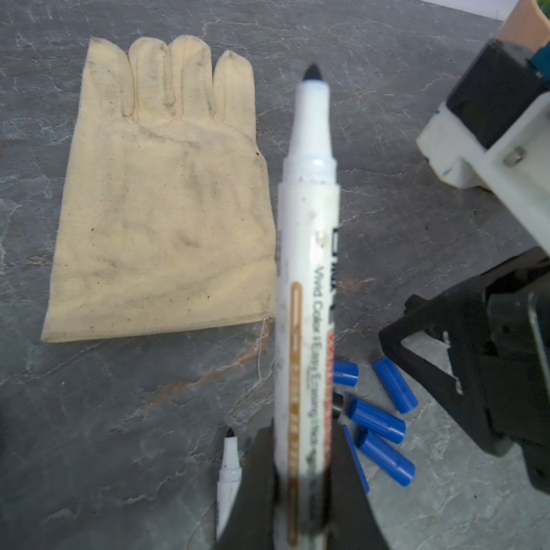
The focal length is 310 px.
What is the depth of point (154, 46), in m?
0.255
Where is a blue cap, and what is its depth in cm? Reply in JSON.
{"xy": [395, 384], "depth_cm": 20.5}
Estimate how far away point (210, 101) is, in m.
0.255
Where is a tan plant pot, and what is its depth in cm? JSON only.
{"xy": [526, 29], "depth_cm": 22.9}
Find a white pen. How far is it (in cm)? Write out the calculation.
Pixel: (294, 449)
Opposite edges: (276, 306), (332, 308)
Span in pixels = sqrt((332 - 276)^2 + (308 - 306)^2) = 56 px
True span: about 1.0 cm
Depth = focal length * true span / span in pixels = 310 * 1.0 / 56 = 5.5 cm
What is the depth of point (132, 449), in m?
0.163
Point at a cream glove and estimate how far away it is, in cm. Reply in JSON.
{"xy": [166, 245], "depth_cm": 20.4}
